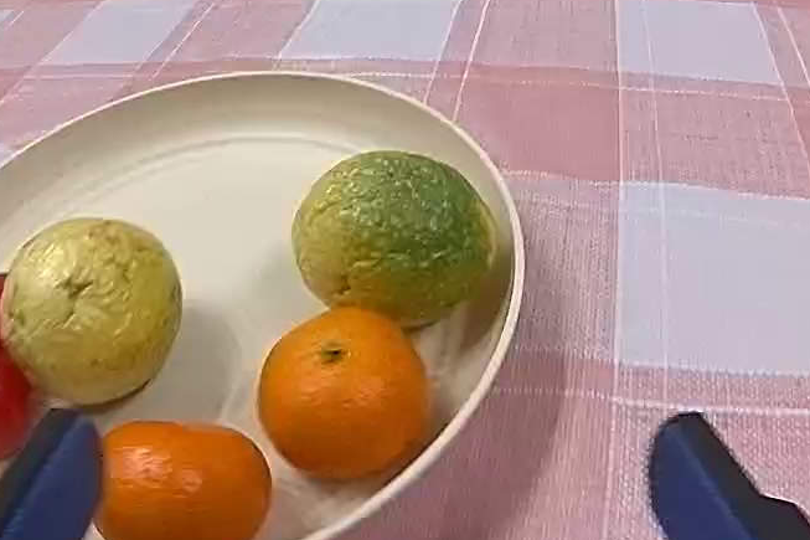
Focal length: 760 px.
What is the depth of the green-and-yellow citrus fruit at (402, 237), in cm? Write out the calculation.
True size ≈ 5.1 cm
Edge pixels: (298, 209), (491, 262)
Size in the image = √((491 − 298)² + (262 − 209)²) = 200 px
Depth = focal length × true size ÷ size in the image = 760 × 5.1 ÷ 200 = 19.4 cm
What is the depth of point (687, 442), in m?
0.094
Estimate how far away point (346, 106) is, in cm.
26.8
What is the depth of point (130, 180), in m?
0.275
